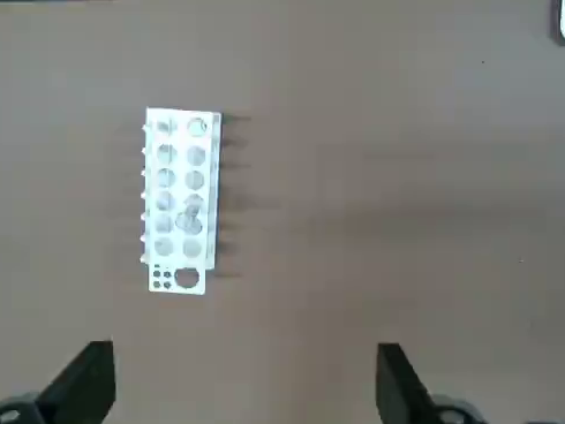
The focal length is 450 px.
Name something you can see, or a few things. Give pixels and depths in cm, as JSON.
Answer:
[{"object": "test tube rack", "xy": [179, 198], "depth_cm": 53.3}]

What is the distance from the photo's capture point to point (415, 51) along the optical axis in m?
0.59

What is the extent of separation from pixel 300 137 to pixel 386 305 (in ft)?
0.92

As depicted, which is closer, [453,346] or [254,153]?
[254,153]

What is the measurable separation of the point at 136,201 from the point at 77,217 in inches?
3.49

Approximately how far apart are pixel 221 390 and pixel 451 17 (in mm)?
626

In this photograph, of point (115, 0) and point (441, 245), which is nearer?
point (115, 0)

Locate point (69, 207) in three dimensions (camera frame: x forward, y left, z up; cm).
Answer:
(62.4, 30.1, 0.6)

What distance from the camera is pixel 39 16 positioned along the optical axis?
1.864 feet

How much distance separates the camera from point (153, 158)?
53.2 cm

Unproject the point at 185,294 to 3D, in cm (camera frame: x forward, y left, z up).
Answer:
(65.6, 14.3, -12.1)

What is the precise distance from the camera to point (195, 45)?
0.58m

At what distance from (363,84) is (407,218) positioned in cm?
19.7

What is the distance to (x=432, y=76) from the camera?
1.963 ft

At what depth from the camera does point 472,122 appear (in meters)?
0.61

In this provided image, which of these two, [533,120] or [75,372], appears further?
[533,120]

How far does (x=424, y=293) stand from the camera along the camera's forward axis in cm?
66.6

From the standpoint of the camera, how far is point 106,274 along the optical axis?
0.65 m
